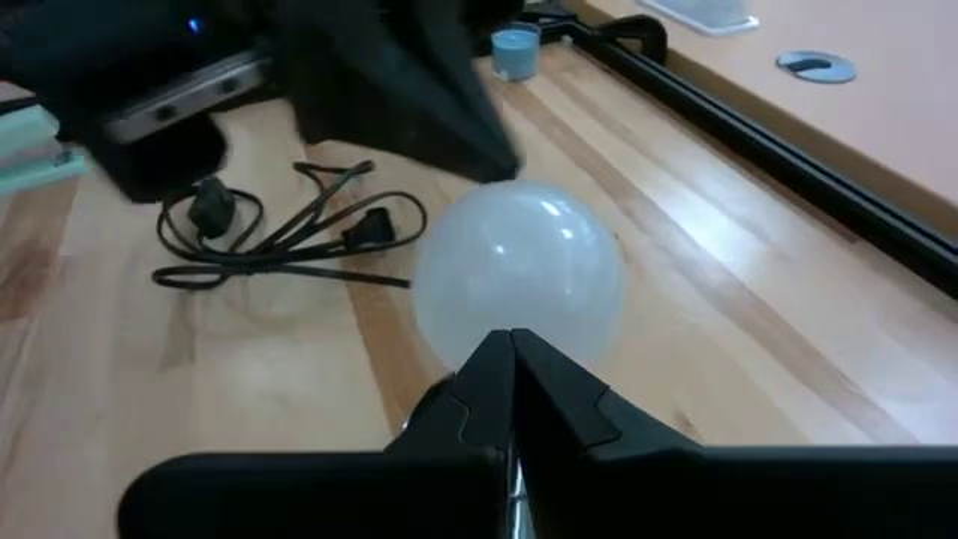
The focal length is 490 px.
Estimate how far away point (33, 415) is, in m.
0.25
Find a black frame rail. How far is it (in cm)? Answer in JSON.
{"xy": [892, 231], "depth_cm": 31.4}
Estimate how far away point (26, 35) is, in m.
0.11
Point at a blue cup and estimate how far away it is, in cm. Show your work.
Position in the image: (517, 36)
Edge pixels: (493, 51), (538, 51)
Apparent size = 538 - 493 = 45 px
Actual size ≈ 4.6 cm
Depth = focal length · actual size / apparent size = 490 · 4.6 / 45 = 50.1 cm
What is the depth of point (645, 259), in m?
0.32
